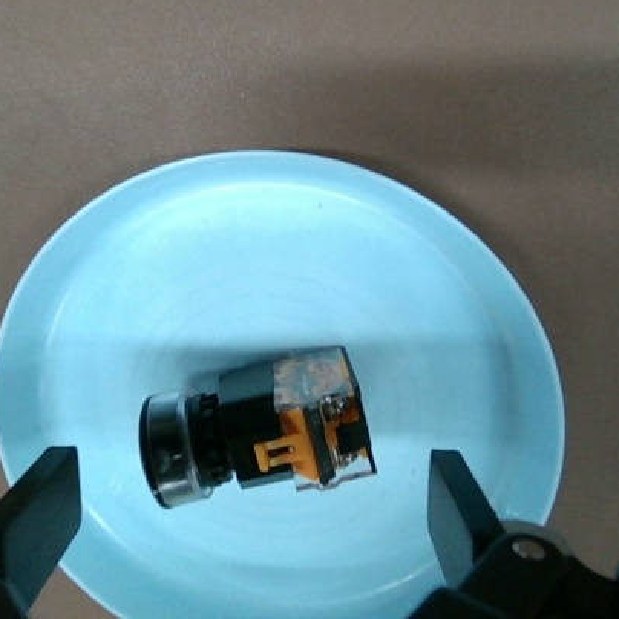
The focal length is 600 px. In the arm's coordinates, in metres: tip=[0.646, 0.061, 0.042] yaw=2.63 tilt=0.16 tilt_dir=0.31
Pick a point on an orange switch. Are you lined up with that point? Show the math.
Orange switch: at (264, 426)
Where the gripper would land: (258, 468)
Gap right in the image ≈ 0.001 m
Gap up in the image ≈ 0.012 m
Image right, in the arm's axes = (cos(yaw), sin(yaw)) = (cos(2.63), sin(2.63)) = (-0.872, 0.490)
Image up, in the arm's axes = (-sin(yaw), cos(yaw)) = (-0.490, -0.872)
Move = gap right · image right + gap up · image up = 0.001 · (-0.872, 0.490) + 0.012 · (-0.490, -0.872) = (-0.007, -0.010) m
Target = tip + move = (0.646, 0.061) + (-0.007, -0.010) = (0.639, 0.051) m
Distance to move = √((-0.007)² + (-0.010)²) = 0.012 m
Lined up (within 0.02 m)? 0.012 < 0.02, so yes
